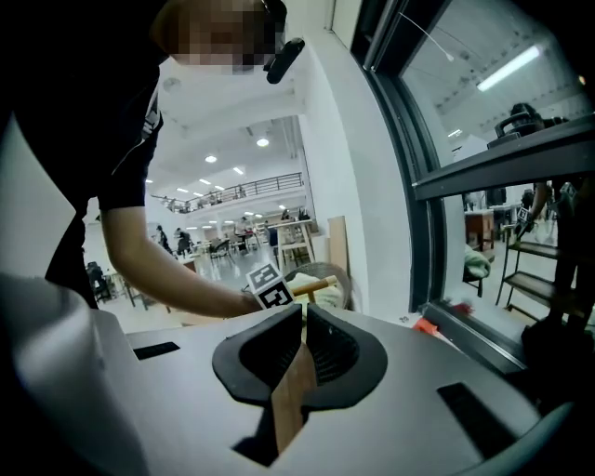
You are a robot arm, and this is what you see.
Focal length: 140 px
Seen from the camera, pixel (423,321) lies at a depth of 0.520 m.
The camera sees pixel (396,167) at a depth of 0.566 m.
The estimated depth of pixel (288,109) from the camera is 1.592 m.
